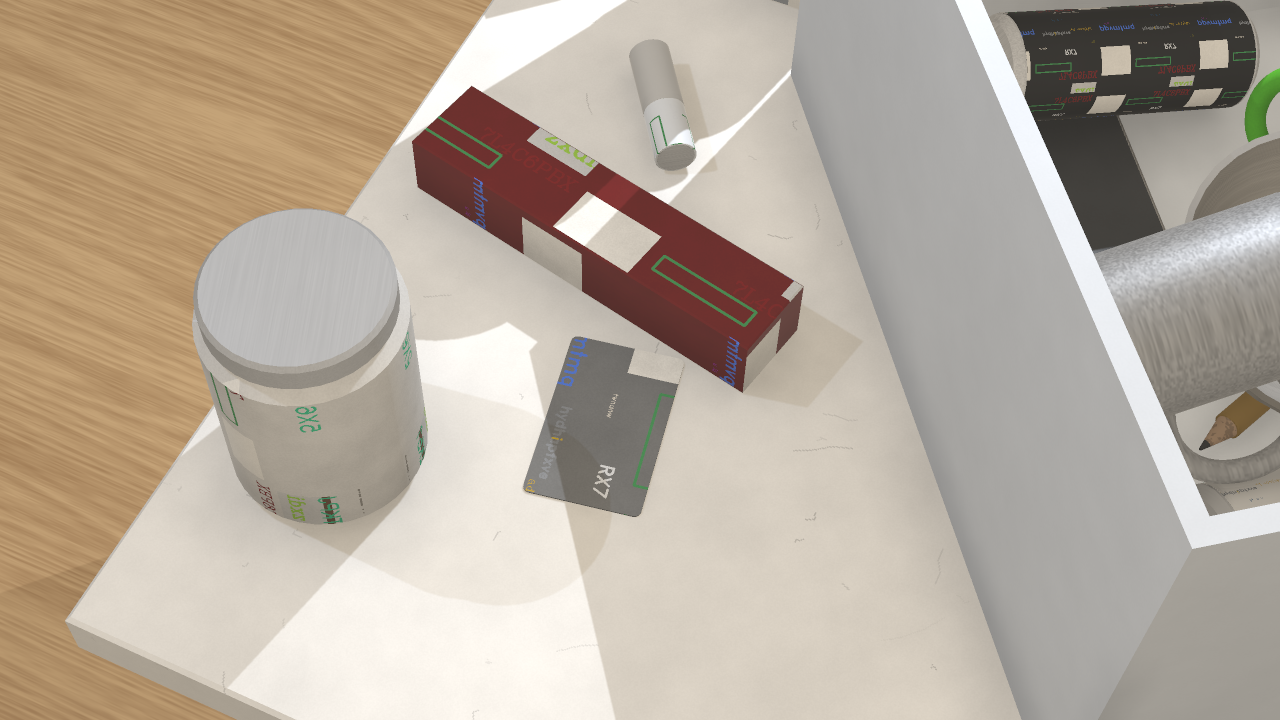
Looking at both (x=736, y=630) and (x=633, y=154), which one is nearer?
(x=736, y=630)

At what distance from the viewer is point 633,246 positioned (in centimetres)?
88.1

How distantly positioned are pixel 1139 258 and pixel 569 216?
268 millimetres

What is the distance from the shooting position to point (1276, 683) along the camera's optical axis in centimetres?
71.5

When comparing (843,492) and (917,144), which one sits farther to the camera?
(843,492)

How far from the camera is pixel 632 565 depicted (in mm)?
832

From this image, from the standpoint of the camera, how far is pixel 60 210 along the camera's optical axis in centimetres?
169.2

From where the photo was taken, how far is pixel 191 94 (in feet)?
5.80

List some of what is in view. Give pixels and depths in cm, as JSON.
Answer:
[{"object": "card", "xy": [604, 426], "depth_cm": 86.9}, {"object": "can", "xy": [1130, 58], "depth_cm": 91.9}]

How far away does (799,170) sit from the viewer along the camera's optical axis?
3.131ft

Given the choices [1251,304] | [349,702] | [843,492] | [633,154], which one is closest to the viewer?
[1251,304]

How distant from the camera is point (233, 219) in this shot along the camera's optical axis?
1690mm

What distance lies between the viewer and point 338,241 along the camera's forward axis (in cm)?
77.2

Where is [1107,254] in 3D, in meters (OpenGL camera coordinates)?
(0.186, 0.042, -0.762)

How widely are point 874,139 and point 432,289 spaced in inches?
8.66

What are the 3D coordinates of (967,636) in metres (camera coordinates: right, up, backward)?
(0.139, -0.118, -0.816)

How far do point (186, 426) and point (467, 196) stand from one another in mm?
728

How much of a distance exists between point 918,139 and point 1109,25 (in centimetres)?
18.2
